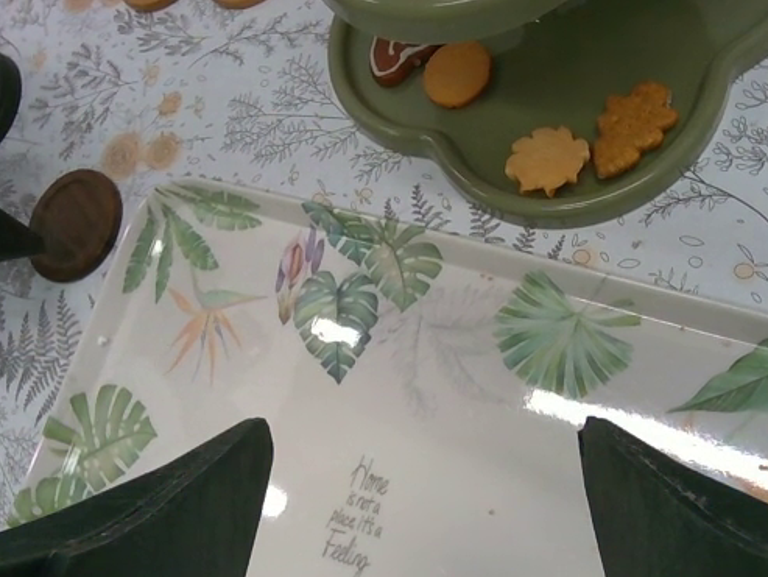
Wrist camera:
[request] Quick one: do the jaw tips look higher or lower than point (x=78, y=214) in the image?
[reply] lower
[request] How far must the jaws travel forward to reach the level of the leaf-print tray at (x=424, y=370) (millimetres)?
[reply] 127 mm
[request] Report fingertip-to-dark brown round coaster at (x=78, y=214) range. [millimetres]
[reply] 425 mm
